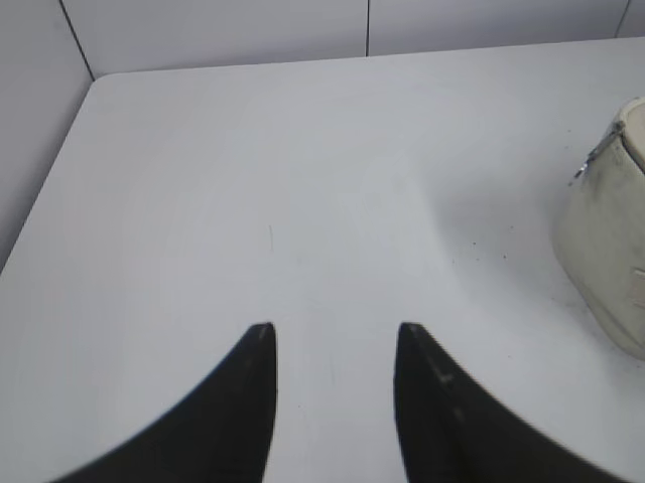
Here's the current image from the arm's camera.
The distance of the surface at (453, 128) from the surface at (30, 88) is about 48.7 cm.
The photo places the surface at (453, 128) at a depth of 58.2 cm.
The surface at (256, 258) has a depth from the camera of 46.0 cm.
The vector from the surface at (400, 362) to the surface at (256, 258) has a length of 36.2 cm.
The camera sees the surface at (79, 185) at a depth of 54.0 cm.
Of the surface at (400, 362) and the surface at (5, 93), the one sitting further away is the surface at (5, 93).
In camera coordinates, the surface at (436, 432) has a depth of 8.2 cm.
